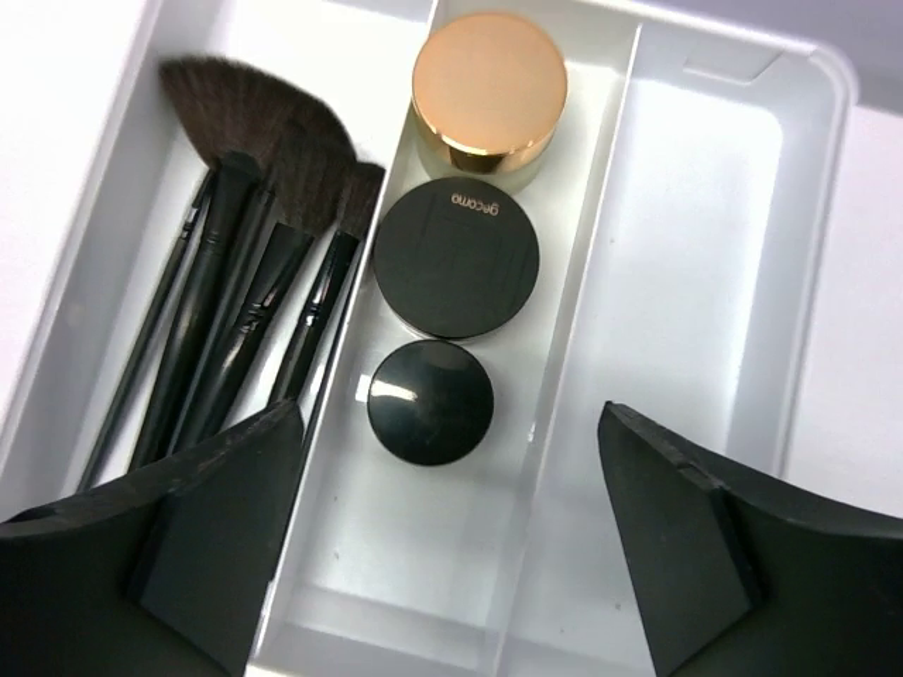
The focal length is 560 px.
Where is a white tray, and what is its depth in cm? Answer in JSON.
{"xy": [807, 281], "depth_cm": 20.5}
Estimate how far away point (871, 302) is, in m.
0.240
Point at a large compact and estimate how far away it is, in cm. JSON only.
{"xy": [455, 261], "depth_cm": 20.7}
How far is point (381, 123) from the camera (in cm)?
24.0
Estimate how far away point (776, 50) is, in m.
0.212
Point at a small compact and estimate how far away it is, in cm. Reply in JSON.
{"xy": [431, 402], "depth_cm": 19.7}
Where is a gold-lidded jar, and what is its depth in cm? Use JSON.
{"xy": [488, 88], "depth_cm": 19.6}
